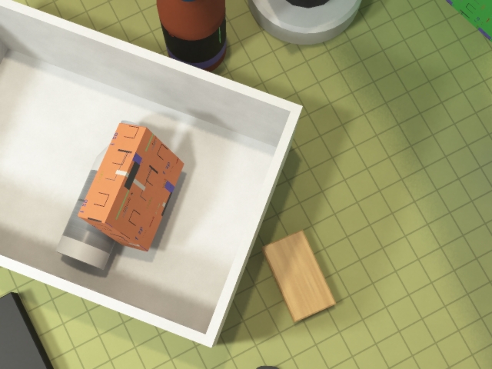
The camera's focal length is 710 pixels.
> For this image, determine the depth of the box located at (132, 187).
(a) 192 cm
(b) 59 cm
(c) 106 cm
(b) 59 cm
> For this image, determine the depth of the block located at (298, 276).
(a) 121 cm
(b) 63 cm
(b) 63 cm
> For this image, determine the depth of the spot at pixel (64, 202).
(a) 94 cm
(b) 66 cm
(b) 66 cm
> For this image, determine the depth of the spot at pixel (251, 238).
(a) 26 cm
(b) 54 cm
(b) 54 cm
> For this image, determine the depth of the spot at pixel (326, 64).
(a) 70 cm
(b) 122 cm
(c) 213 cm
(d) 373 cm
(a) 70 cm
